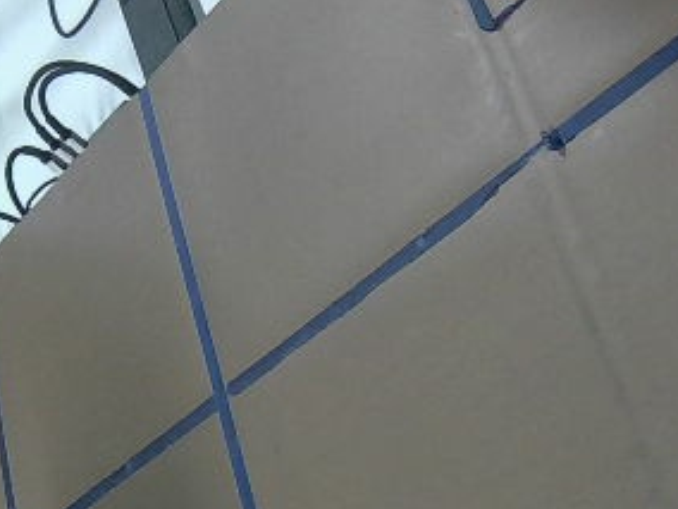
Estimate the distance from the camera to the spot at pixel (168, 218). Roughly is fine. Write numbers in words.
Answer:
seventy-two centimetres
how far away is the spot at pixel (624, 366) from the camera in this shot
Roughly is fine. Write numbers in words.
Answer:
forty-seven centimetres
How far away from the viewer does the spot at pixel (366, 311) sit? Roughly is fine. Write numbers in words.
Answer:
fifty-eight centimetres
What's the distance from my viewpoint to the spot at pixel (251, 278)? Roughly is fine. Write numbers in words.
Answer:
sixty-five centimetres
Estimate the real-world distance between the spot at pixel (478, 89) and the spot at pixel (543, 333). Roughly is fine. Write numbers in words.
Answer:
thirteen centimetres
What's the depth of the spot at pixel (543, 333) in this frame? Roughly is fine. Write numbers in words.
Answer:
fifty centimetres
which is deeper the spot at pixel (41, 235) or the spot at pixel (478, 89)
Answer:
the spot at pixel (41, 235)
